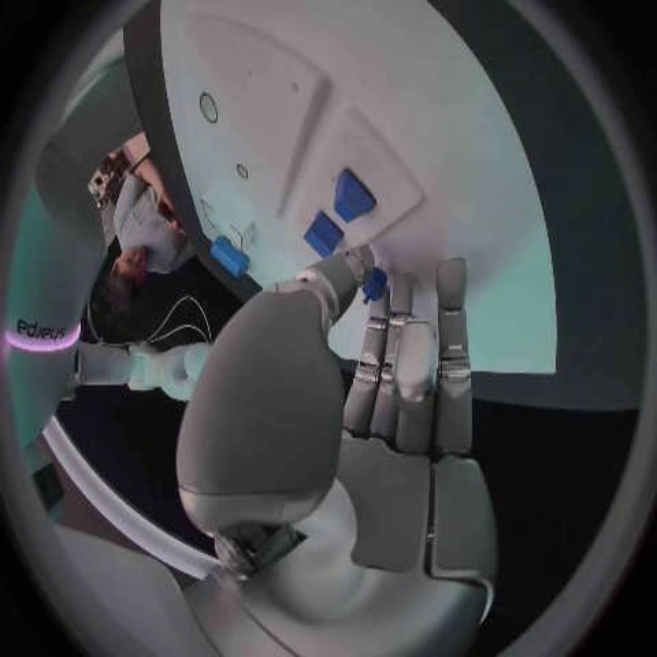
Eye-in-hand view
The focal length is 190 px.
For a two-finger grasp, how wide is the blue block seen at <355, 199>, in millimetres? That'd be about 19mm.
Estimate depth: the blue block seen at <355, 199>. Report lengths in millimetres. It's 86mm away.
